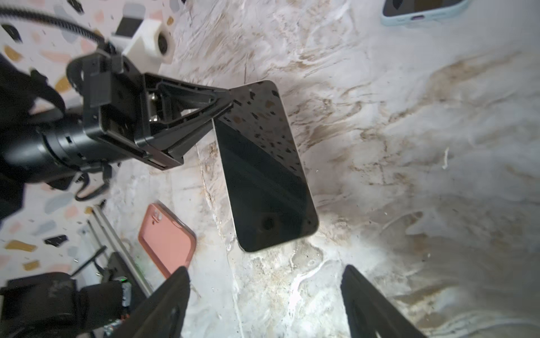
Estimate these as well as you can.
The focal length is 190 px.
**Question:** Is pixel <482, 88> or is pixel <220, 296> the farther one from the camera?
[a] pixel <220, 296> [b] pixel <482, 88>
**Answer:** [a] pixel <220, 296>

**Question:** Depth to the phone at <263, 170>, please.
[a] 574 mm [b] 1077 mm [c] 163 mm [d] 306 mm
**Answer:** [c] 163 mm

**Question:** Depth-wise, which is further back, pixel <152, 255> or pixel <107, 207>?
[a] pixel <152, 255> [b] pixel <107, 207>
**Answer:** [b] pixel <107, 207>

